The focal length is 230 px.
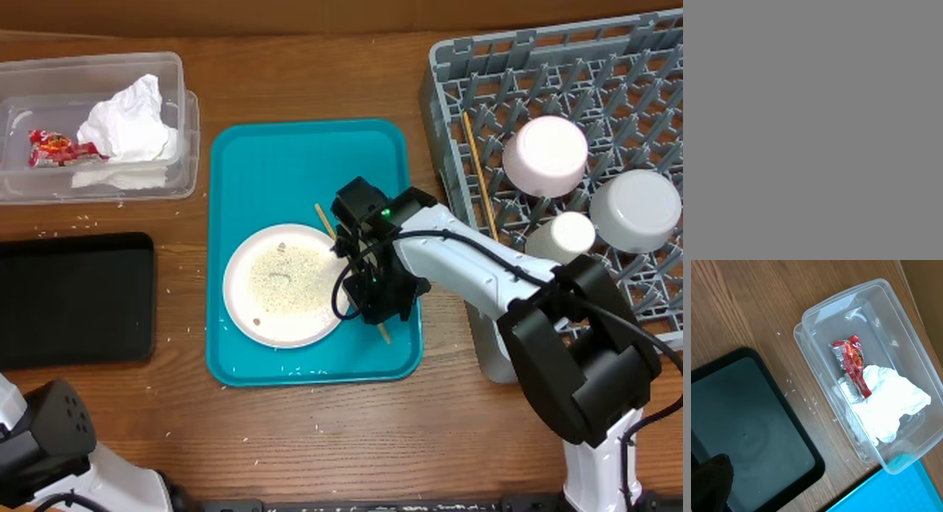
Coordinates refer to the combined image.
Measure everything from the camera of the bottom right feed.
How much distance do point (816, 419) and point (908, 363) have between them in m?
0.229

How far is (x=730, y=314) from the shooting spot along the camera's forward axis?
1.451 ft

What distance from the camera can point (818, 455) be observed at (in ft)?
1.490

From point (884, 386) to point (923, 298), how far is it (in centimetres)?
25.6

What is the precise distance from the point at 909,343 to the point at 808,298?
0.228 meters

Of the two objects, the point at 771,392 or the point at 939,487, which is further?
the point at 939,487

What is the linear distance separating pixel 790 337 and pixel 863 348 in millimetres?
158

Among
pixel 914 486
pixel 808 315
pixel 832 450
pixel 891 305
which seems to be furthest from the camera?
pixel 914 486

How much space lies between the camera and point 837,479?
0.460 m

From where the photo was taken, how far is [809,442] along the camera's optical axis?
452 millimetres

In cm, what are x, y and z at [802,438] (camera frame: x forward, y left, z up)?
(44.9, 2.7, -10.2)

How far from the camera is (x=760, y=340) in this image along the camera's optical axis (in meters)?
0.451

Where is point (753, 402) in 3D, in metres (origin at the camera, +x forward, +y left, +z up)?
(0.434, 0.115, -0.032)

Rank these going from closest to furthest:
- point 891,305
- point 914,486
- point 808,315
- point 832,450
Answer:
point 808,315 < point 891,305 < point 832,450 < point 914,486

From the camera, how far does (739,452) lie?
0.422m

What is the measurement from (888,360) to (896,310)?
124 mm

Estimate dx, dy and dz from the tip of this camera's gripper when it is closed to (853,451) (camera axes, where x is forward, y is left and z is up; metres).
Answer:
(0.378, -0.068, -0.104)

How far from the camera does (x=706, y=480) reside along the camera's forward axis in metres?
0.081

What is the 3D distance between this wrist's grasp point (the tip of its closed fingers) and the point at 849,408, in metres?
0.322

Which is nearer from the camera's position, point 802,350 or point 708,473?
point 708,473

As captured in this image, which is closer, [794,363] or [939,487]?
[794,363]

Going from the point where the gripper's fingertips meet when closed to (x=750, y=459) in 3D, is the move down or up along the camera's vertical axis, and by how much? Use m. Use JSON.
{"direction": "down", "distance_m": 0.098}

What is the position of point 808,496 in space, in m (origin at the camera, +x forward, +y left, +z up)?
(0.444, 0.015, -0.214)

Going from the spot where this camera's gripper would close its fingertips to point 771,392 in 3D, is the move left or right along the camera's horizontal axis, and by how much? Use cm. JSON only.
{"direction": "left", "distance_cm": 9.5}

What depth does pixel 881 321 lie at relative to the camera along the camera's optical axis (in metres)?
0.481

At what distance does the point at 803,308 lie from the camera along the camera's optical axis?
1.563ft

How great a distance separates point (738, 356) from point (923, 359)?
350mm
